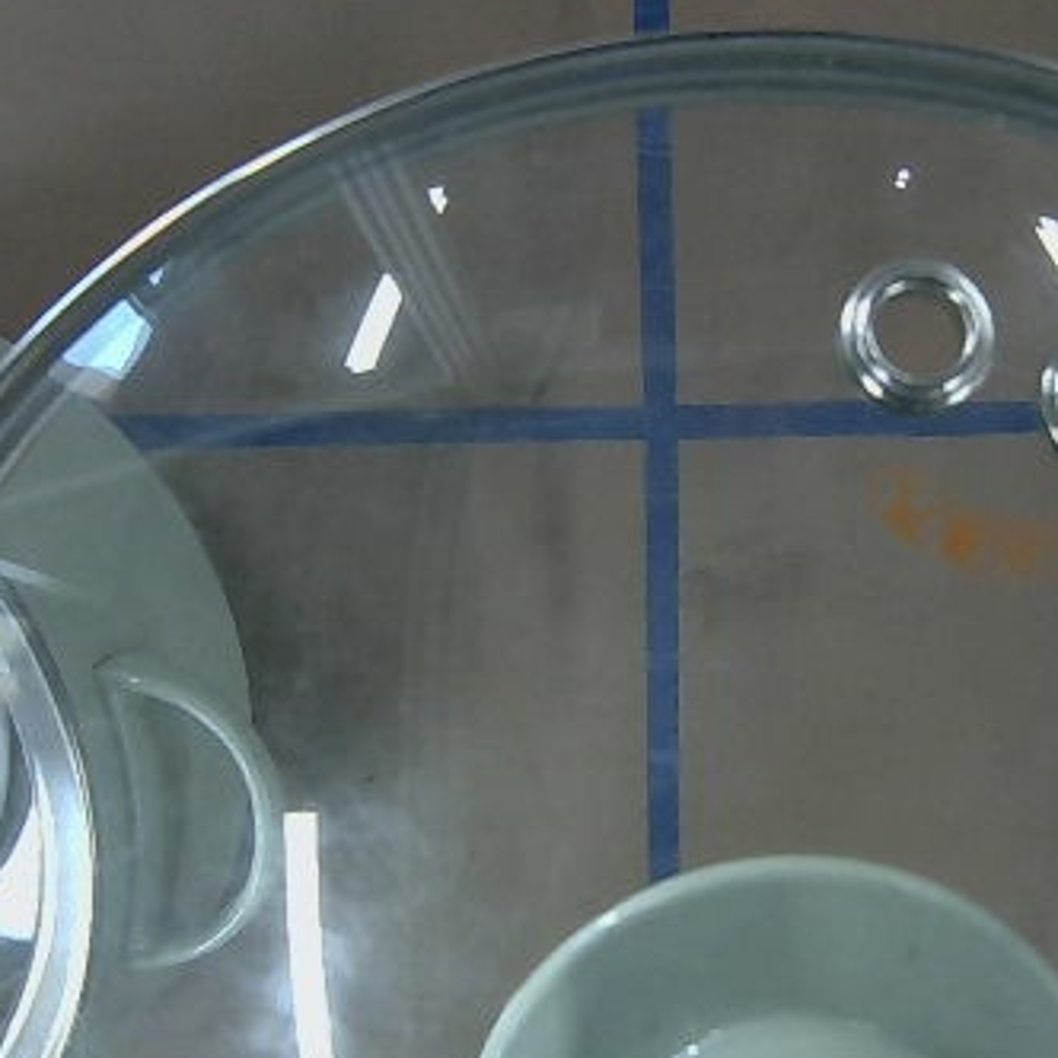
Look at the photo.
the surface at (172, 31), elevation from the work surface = 0 centimeters
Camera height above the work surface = 44 centimeters
